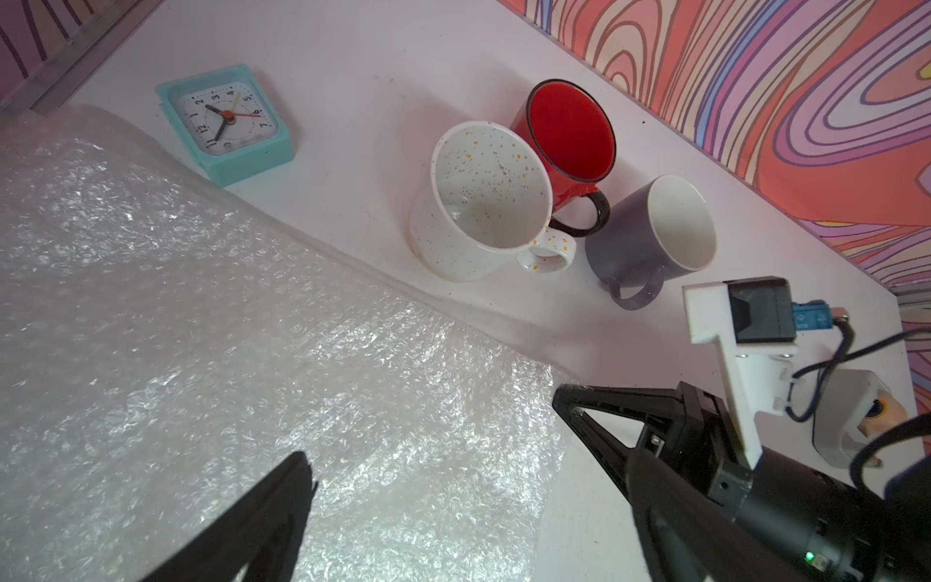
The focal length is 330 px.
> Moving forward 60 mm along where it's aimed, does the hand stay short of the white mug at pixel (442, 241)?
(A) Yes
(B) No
(A) Yes
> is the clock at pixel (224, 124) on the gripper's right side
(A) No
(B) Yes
(A) No
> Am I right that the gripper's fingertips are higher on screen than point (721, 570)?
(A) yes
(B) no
(A) yes
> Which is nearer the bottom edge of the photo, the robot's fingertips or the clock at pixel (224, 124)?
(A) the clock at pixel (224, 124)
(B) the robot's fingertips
(B) the robot's fingertips
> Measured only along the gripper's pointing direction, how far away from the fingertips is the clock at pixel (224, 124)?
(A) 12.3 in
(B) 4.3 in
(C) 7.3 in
(C) 7.3 in
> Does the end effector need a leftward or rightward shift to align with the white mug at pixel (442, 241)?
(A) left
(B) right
(A) left
